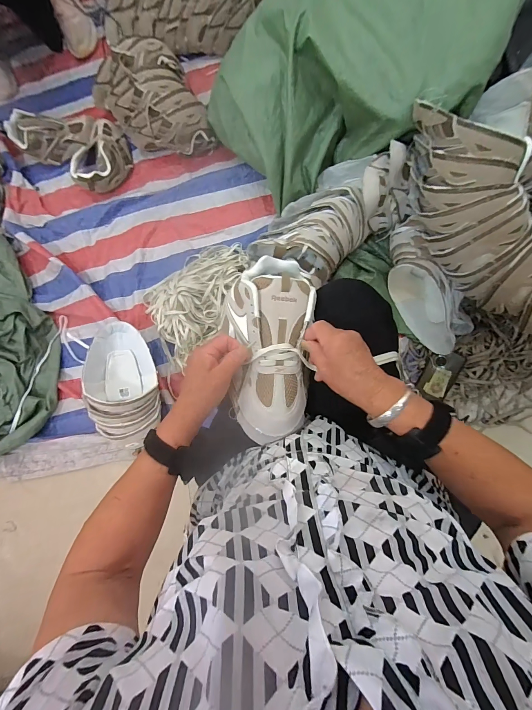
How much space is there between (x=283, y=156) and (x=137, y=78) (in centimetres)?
45.2

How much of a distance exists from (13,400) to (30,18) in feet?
3.509

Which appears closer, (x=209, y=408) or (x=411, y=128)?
(x=209, y=408)

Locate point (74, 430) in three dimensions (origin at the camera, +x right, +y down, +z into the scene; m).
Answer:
(-0.573, 0.224, 0.877)

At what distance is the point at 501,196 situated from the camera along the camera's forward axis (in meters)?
0.523

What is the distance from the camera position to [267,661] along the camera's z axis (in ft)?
0.528

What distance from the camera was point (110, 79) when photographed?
83.0cm

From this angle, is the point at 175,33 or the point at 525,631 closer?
the point at 525,631

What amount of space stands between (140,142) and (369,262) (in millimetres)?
772

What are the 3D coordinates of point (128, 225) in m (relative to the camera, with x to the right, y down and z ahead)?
(-0.431, -0.407, 0.919)

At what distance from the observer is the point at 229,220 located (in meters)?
0.876

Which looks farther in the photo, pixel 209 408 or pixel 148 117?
pixel 148 117

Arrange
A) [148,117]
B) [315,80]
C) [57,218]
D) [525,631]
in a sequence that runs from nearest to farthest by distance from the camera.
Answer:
[525,631], [315,80], [148,117], [57,218]

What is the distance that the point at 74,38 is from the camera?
951 millimetres

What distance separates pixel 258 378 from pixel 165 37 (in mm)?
1155

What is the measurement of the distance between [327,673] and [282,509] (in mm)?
117

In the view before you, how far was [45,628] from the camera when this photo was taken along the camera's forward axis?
249 millimetres

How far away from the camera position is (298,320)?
403 mm

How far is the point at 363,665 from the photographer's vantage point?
143 millimetres

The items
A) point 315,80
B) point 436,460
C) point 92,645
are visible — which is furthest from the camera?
point 315,80

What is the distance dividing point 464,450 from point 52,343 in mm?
1049

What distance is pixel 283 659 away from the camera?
0.162m

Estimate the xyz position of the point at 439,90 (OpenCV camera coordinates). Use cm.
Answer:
(34.6, -52.7, 58.6)
